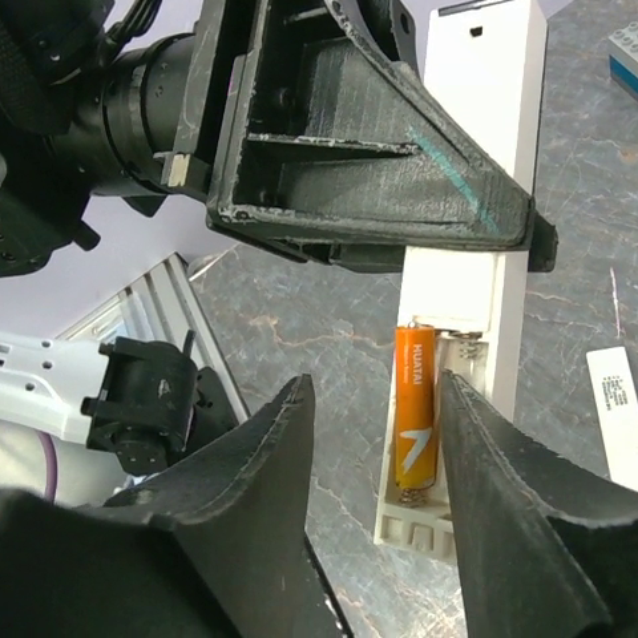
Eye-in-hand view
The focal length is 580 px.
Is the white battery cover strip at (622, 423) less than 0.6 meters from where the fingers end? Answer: Yes.
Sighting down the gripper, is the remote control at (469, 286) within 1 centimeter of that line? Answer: No.
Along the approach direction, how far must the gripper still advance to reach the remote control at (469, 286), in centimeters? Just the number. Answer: 1.9
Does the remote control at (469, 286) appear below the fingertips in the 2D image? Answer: No.
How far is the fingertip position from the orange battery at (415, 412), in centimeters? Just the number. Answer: 1.2
